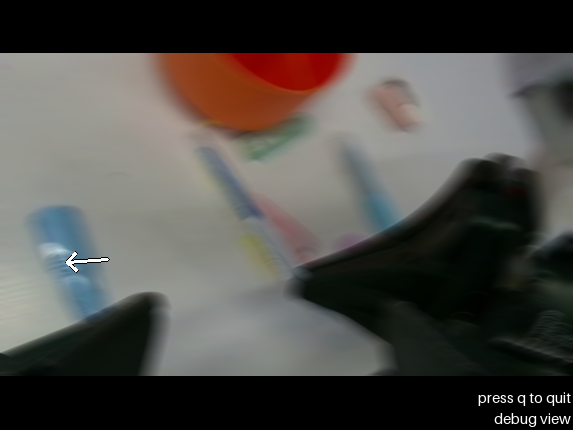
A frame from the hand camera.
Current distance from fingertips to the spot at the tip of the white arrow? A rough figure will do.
Around 8 inches, I'd say.
